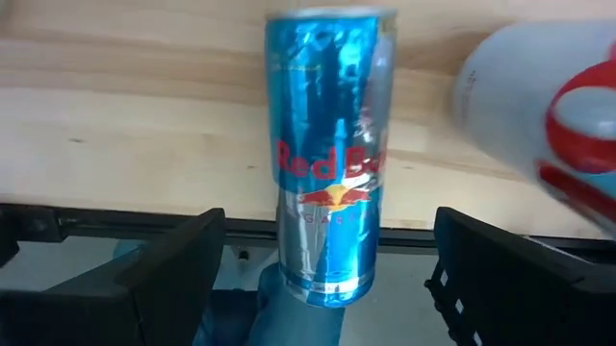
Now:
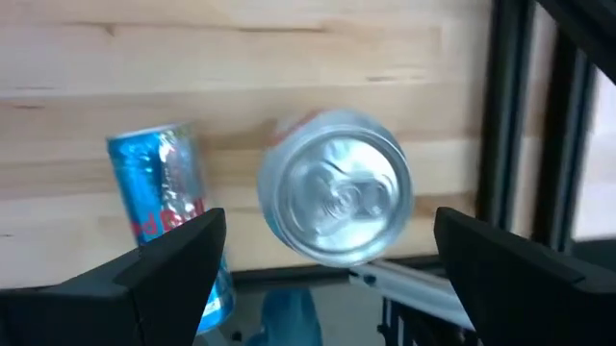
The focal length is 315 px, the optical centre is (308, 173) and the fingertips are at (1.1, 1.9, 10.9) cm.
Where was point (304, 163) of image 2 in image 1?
out of view
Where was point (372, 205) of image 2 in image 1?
out of view
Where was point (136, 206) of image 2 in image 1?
[294, 130]
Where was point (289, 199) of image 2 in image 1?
out of view
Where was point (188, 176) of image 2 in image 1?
[379, 98]
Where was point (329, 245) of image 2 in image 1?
out of view
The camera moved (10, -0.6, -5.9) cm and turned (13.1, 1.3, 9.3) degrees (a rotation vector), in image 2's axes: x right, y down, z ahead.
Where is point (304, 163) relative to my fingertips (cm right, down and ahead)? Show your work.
In image 1: out of view, so can't triangulate
Depth by eye ≈ 14.2 cm
Right of the camera = (x - centre x) * depth / focal length = (304 - 308) * 14.2 / 315 = -0.2 cm
Down from the camera = (y - centre y) * depth / focal length = (163 - 173) * 14.2 / 315 = -0.5 cm
Offset = (right, down, depth) - fingertips = (-0.2, -0.5, 14.2) - (1.1, 1.9, 10.9) = (-1.3, -2.4, 3.3) cm
Would the fingertips close on that exact spot? no
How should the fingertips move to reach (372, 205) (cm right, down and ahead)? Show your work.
In image 1: out of view, so can't triangulate
Depth by eye ≈ 14.9 cm
Right of the camera = (x - centre x) * depth / focal length = (372 - 308) * 14.9 / 315 = 3.0 cm
Down from the camera = (y - centre y) * depth / focal length = (205 - 173) * 14.9 / 315 = 1.5 cm
Offset = (right, down, depth) - fingertips = (3.0, 1.5, 14.9) - (1.1, 1.9, 10.9) = (1.9, -0.4, 4.0) cm
Would the fingertips close on that exact spot? no
